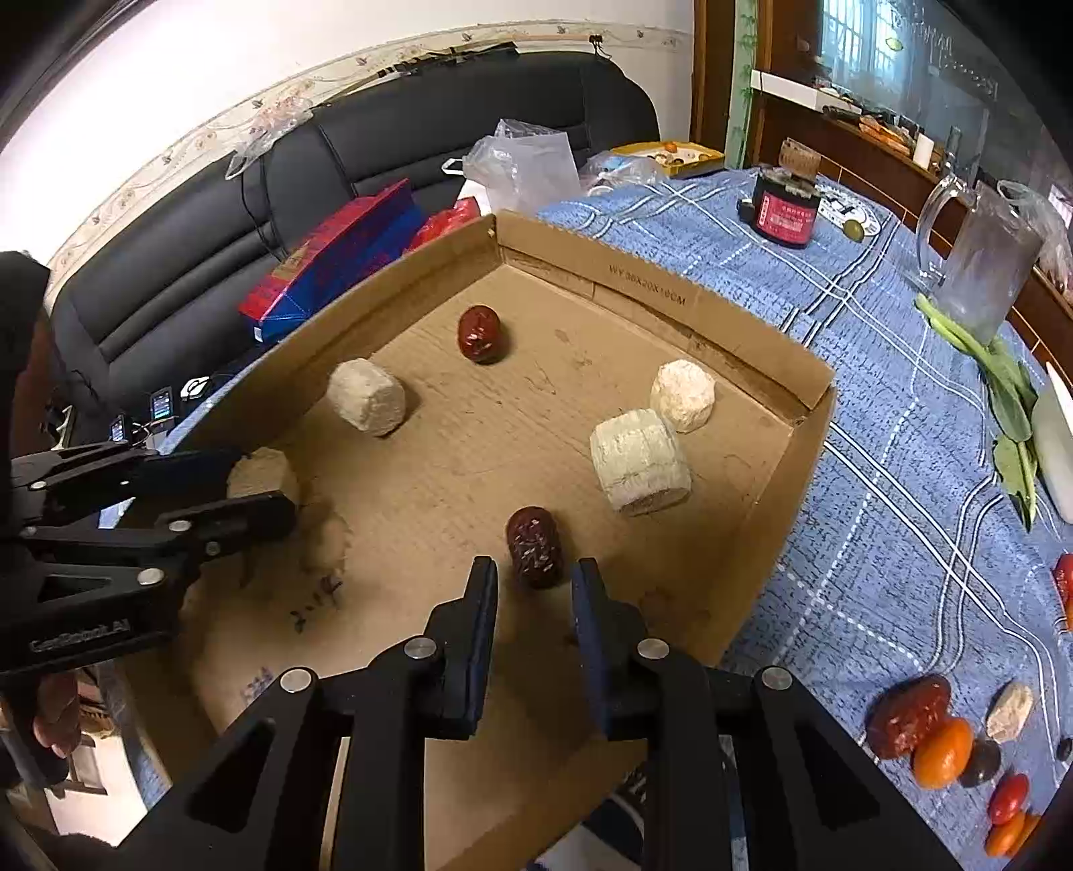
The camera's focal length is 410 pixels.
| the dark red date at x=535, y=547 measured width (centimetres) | 2 |
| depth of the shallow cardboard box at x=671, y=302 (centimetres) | 18 |
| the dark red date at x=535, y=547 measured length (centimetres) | 3 |
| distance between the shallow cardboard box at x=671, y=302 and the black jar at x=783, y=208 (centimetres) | 19 |
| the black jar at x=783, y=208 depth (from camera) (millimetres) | 233 |
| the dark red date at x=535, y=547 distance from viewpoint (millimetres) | 129 |
